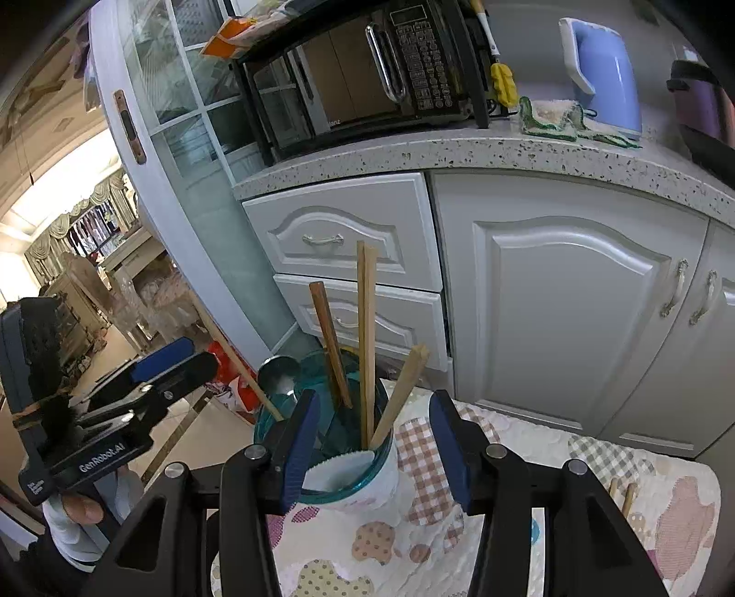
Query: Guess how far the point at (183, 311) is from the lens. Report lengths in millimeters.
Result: 1110 millimeters
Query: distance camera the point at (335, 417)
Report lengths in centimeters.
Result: 25.0 centimeters
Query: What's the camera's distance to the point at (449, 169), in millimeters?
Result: 338 millimeters
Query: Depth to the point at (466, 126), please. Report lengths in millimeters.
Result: 365 millimeters
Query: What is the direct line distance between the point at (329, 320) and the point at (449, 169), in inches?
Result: 11.1 inches
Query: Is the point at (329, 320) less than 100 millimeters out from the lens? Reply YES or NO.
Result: NO
